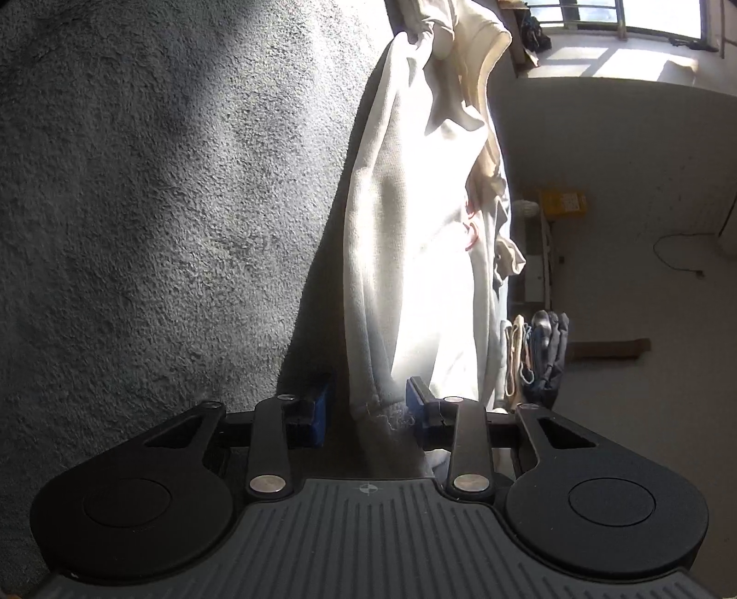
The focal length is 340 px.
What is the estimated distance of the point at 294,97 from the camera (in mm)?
129

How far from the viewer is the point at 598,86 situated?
1.191 metres

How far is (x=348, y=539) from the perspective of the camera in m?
0.048

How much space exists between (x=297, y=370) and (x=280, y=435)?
70 millimetres

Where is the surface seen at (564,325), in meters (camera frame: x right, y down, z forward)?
(0.479, 0.054, 0.762)

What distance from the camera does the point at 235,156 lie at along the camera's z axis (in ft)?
0.366

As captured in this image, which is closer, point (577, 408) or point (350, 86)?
point (350, 86)

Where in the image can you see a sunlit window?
[646,18]

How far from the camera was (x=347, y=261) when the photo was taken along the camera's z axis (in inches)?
5.83

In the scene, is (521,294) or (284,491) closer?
(284,491)

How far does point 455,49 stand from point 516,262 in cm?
50.9

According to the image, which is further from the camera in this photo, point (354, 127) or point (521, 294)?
point (521, 294)

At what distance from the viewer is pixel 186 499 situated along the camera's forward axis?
0.171 feet

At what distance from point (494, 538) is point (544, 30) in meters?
2.544

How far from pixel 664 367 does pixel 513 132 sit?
1598mm

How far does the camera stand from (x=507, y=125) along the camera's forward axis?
5.124 ft

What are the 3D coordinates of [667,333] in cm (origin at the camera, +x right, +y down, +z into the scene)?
(179.2, 18.1, 152.1)

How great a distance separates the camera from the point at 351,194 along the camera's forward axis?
0.160 meters
